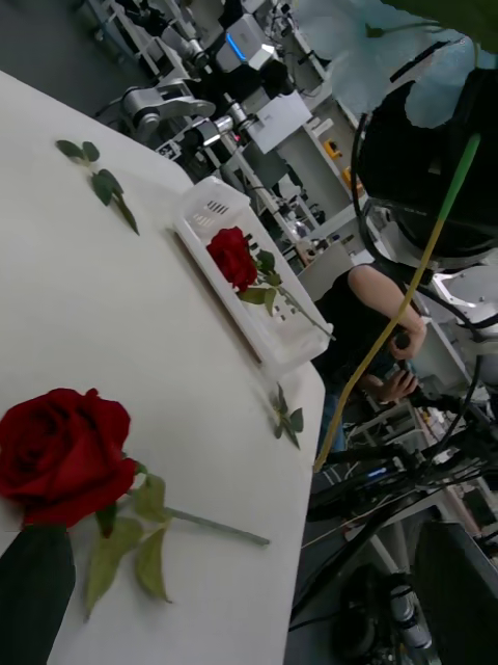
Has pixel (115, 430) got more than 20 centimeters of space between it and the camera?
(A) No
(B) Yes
B
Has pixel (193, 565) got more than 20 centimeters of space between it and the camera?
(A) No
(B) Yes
B
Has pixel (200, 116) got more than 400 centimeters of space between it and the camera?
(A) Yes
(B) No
B
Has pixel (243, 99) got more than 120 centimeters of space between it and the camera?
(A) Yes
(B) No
A
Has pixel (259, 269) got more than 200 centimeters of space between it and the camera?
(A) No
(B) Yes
A
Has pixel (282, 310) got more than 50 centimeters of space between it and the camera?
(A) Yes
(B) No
A
